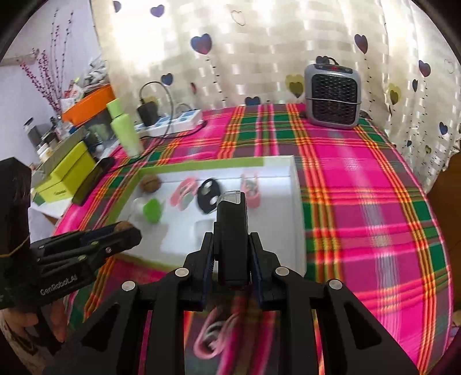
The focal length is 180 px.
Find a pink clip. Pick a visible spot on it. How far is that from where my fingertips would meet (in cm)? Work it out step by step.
Where the fingertips would meet: at (230, 242), depth ≈ 12.9 cm
Pink clip: at (189, 186), depth ≈ 23.7 cm
Forward = object depth - fingertip depth = 23.7 - 12.9 = 10.8 cm
Right of the fingertips ≈ -5.5 cm
Down from the fingertips ≈ -4.6 cm
Straight-line distance = √(forward² + right² + down²) = √(10.8² + (-5.5)² + (-4.6)²) = 13.0 cm
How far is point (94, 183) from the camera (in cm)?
33.9
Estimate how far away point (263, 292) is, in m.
0.069
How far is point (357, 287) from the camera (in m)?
0.118
